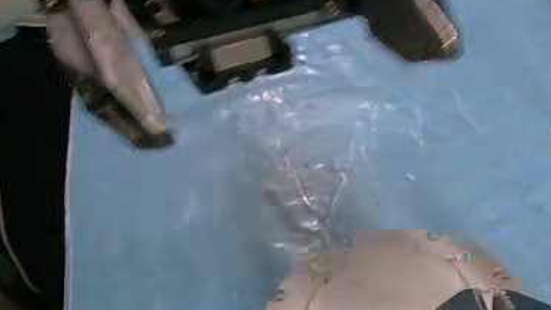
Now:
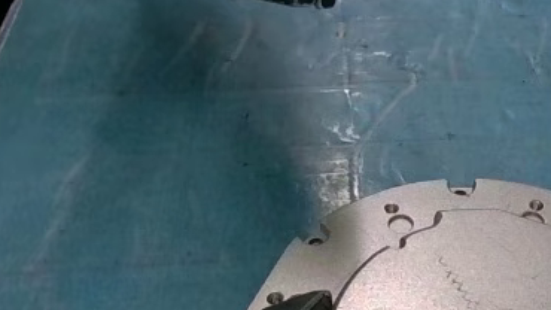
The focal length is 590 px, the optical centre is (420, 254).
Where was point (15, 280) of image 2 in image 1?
out of view
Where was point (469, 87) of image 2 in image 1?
[381, 168]
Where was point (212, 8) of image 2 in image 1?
[198, 173]
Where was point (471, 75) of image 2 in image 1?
[379, 160]
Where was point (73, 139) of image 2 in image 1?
[151, 284]
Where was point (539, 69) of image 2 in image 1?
[422, 141]
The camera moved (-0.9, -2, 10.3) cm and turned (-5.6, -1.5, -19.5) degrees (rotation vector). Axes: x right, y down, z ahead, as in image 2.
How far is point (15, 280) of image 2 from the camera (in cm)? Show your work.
In image 1: out of view, so can't triangulate
Depth ≈ 14.2 cm
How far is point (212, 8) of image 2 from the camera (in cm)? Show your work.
In image 1: (198, 173)
Lens distortion: small
With the camera's turn undone = (198, 173) rotated by (5.6, 1.5, 19.5) degrees = (260, 47)
Shift in x = 260 - 212 = 48 px
Pixels from centre = 260 - 420 = -160 px
Depth = (focal length × move right - pixels from centre × move ahead) / shift = (590 × (-0.9) - (-160) × 10.3) / 48 = (-531 - (-1648)) / 48 = 1117 / 48 = 23.3 cm
